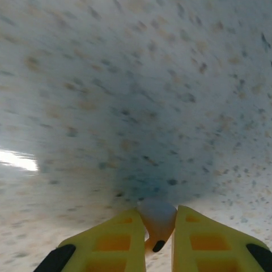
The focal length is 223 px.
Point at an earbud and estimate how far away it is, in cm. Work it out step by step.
Pixel: (156, 219)
Opposite edges: (155, 199), (164, 244)
Apparent size = √((164 − 155)² + (244 − 199)²) = 46 px
Real size ≈ 1.8 cm
Distance = focal length × real size ÷ apparent size = 223 × 1.8 ÷ 46 = 8.7 cm
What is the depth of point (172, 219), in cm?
8.6
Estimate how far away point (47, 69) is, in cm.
7.0
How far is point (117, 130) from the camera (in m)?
0.08
